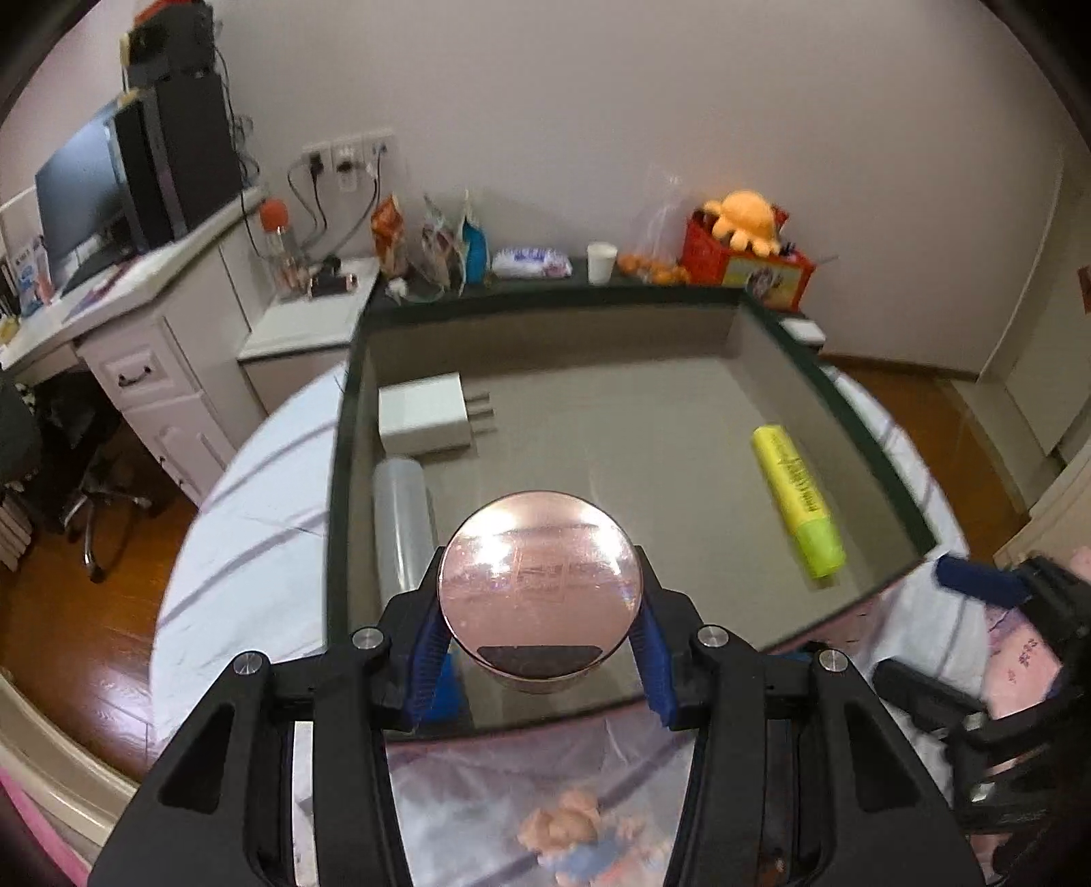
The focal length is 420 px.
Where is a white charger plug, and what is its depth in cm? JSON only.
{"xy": [427, 413], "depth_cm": 22.5}
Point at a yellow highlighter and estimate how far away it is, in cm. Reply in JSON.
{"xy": [798, 499], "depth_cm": 20.4}
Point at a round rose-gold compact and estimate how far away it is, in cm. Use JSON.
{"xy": [541, 592], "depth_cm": 9.4}
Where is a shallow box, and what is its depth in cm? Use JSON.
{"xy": [846, 437], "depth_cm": 20.4}
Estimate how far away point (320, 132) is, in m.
0.706
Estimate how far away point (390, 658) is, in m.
0.074
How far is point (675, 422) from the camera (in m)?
0.258
